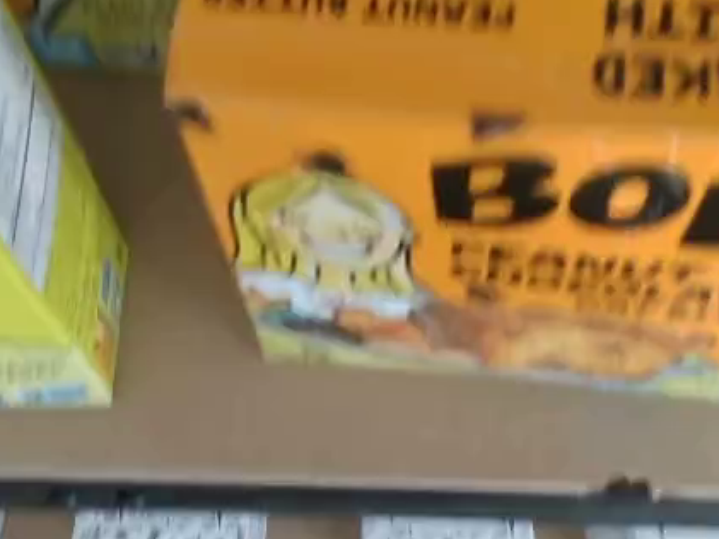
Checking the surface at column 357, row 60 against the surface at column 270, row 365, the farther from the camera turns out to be the surface at column 270, row 365.
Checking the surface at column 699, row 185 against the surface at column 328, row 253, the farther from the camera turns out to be the surface at column 328, row 253.
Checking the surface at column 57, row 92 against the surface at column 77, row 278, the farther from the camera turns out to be the surface at column 57, row 92.
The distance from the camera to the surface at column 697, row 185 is 6.7 inches.
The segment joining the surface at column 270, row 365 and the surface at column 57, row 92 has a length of 4.4 inches.
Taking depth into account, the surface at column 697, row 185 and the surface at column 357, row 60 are 2.3 inches apart.
